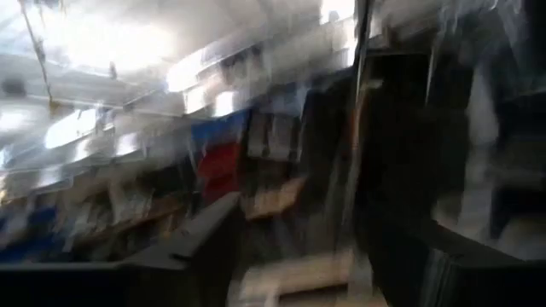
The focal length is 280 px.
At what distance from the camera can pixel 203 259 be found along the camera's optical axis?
2.53 inches

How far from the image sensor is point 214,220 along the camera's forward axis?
78mm

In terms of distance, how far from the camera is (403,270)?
0.077 m

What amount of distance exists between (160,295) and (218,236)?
1.12 inches

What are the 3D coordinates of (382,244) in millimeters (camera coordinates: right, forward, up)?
(35, 89, -29)

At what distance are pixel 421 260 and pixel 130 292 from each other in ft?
0.215

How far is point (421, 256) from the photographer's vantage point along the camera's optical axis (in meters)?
0.069

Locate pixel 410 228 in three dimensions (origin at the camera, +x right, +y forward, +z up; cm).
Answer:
(3.7, 7.5, -2.0)

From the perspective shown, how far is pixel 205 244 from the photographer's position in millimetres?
66

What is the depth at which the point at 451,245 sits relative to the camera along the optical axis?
6.3 centimetres

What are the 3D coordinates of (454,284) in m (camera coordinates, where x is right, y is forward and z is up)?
(0.038, 0.058, -0.027)

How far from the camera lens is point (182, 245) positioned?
2.55 inches

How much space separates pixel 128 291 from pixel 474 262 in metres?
0.064

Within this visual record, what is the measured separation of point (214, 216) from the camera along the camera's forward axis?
8.2cm

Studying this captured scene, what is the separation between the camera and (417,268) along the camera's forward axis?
71 millimetres
